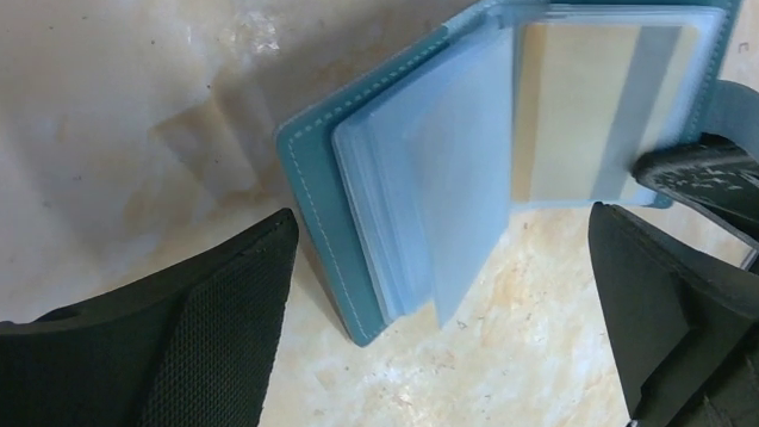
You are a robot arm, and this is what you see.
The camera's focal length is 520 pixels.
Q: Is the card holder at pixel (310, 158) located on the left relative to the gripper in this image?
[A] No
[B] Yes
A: B
